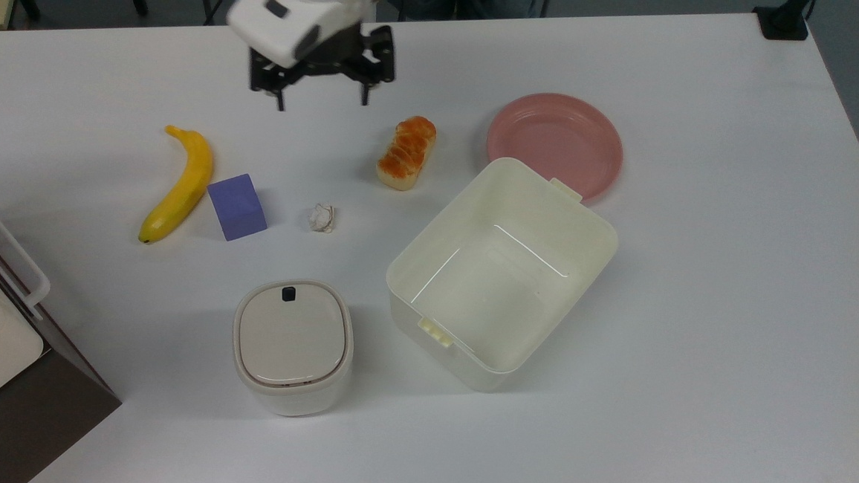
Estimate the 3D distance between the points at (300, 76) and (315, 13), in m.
0.140
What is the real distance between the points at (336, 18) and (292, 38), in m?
0.046
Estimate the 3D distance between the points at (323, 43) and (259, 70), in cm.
9.4
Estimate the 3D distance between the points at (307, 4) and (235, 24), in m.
0.062
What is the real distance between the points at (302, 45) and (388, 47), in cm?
12.9
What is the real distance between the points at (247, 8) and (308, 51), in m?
0.083
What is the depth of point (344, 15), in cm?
55.8
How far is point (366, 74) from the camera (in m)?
0.690
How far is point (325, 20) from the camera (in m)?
0.545
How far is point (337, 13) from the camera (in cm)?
54.7
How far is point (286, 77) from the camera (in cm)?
67.0
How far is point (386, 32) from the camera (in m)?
0.658
